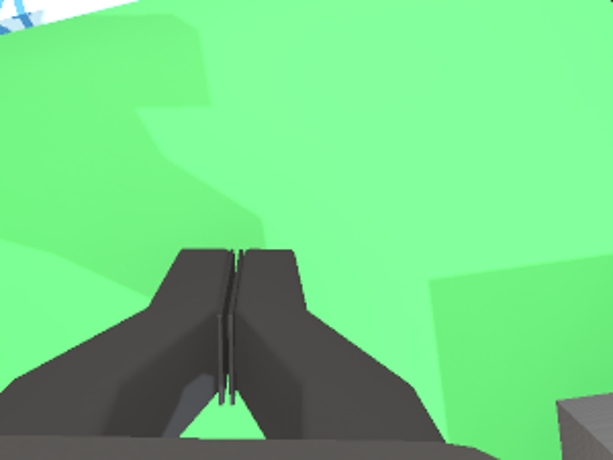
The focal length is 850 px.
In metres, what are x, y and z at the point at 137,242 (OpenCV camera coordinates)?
(-0.032, 0.002, 0.159)

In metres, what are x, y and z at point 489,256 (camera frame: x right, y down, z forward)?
(0.034, 0.005, 0.162)

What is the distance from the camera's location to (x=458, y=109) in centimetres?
15.8

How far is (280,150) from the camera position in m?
0.158

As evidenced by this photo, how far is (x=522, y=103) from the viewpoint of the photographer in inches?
6.25

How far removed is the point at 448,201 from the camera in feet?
0.526

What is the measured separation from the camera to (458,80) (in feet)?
0.518

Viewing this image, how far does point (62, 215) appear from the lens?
15.8 cm

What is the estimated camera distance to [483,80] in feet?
0.519

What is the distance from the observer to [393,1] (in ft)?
0.511

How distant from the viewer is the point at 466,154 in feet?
0.523

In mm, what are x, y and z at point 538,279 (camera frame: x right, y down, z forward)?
(44, 9, 163)
